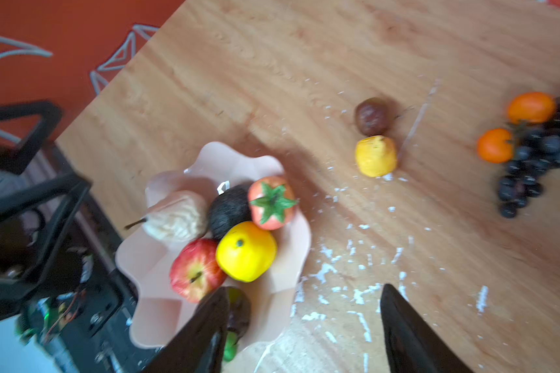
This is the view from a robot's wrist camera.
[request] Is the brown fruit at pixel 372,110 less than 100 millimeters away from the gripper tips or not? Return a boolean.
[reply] False
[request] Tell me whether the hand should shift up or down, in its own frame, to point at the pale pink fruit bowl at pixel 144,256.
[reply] Down
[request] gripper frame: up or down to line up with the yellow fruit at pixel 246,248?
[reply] Down
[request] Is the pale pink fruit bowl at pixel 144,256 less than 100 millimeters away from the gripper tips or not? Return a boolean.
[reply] False
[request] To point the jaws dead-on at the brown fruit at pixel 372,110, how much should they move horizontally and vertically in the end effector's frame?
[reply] 96 millimeters right, 21 millimeters up
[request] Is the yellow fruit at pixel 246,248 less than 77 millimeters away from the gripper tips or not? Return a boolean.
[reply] False
